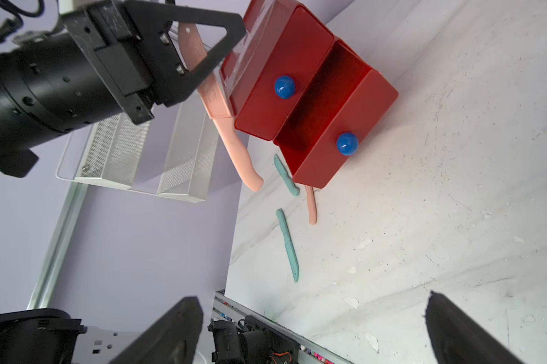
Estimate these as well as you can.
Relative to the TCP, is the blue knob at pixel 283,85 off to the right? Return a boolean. False
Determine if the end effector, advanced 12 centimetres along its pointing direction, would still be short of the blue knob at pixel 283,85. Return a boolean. True
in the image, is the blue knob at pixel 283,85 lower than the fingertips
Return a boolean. False
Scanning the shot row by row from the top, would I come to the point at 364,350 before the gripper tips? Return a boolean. False
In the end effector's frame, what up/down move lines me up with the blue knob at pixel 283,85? 3.8 centimetres up
